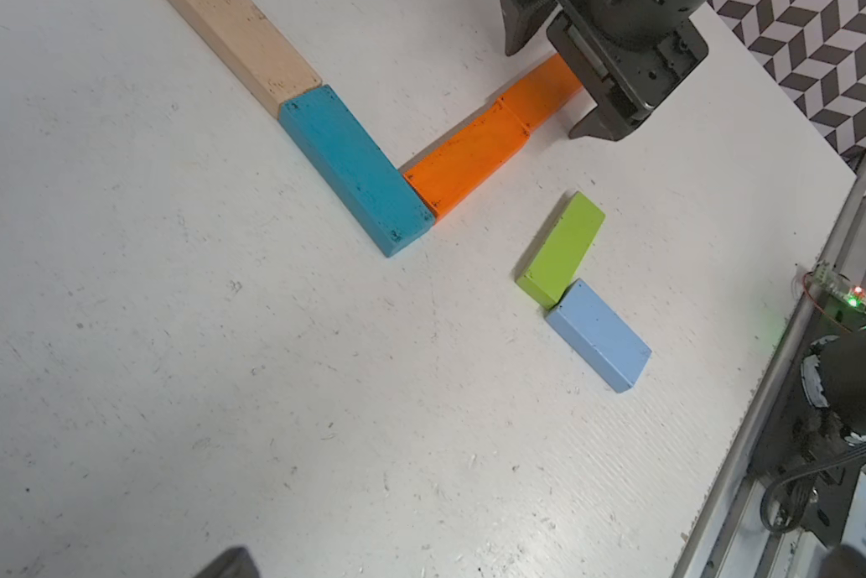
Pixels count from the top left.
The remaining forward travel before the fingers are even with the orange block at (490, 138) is twenty-seven centimetres.
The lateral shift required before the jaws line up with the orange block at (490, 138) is one centimetre left.
